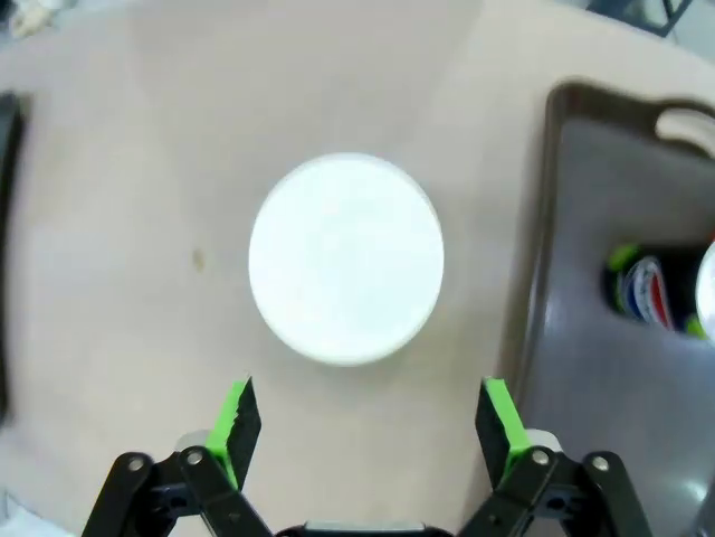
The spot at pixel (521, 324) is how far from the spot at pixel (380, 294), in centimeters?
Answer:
10.7 cm
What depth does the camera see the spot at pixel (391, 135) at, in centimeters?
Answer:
26.9 cm
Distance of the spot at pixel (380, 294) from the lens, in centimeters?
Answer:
23.1 cm
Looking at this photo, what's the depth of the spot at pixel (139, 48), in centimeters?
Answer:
29.1 cm
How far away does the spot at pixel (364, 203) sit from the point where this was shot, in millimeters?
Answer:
229 mm
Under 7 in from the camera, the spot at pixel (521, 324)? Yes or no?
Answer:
no
